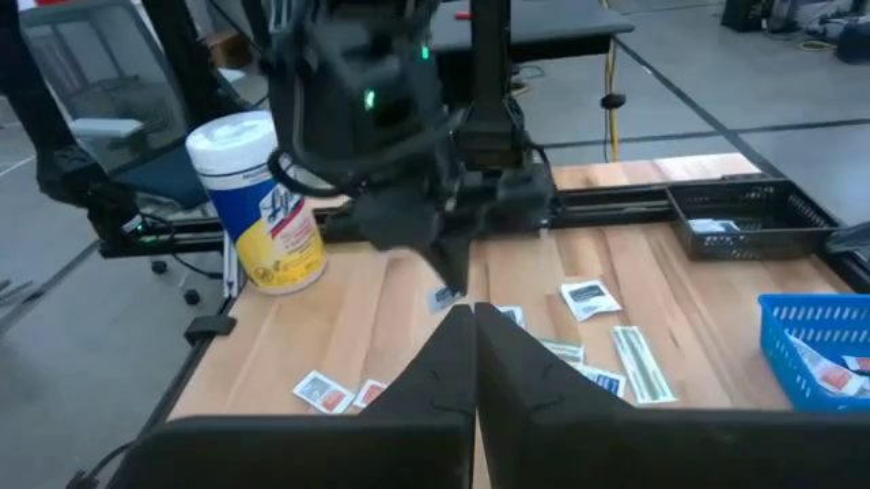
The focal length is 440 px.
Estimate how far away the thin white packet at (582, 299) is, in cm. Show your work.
Real size ≈ 5.1 cm
Edge pixels: (567, 304), (609, 292)
Size in pixels = √((609 − 567)² + (304 − 292)²) = 44 px
Distance from the camera = focal length × real size ÷ size in pixels = 440 × 5.1 ÷ 44 = 51.0 cm
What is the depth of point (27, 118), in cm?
58.9
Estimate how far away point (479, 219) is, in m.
0.333
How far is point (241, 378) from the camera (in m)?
0.473
